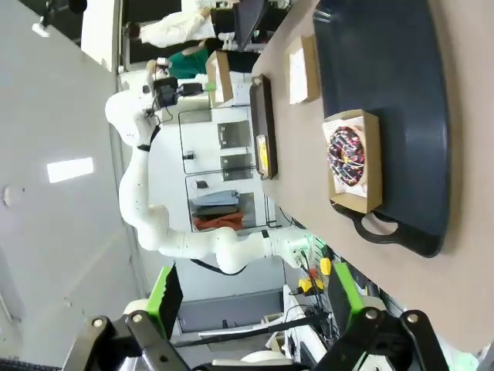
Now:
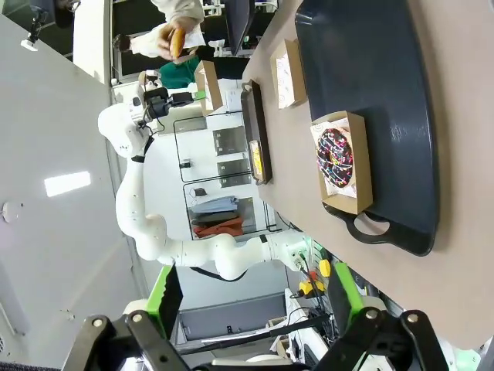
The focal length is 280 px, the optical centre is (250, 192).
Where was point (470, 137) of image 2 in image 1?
[484, 143]
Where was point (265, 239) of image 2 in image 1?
[266, 235]
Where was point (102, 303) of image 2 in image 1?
[101, 291]
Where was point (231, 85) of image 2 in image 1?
[238, 79]
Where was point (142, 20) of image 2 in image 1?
[153, 8]
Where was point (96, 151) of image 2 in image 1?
[100, 138]
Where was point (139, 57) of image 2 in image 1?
[148, 46]
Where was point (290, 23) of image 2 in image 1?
[307, 19]
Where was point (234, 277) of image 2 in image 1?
[234, 271]
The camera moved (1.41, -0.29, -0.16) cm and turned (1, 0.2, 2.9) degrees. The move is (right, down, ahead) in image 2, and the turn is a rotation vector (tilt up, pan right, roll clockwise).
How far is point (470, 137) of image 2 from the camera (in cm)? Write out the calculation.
In image 1: (484, 143)
Lens distortion: too large to triangulate
Estimated depth ≈ 19.6 cm
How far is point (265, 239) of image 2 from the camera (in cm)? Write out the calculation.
In image 1: (266, 235)
Lens distortion: small
With the camera's turn undone = (266, 235) rotated by (-1, -0.2, -2.9) degrees = (267, 239)
Disparity in x = 267 - 265 = 2 px, too small to triangulate
Estimated depth ≈ 115.0 cm
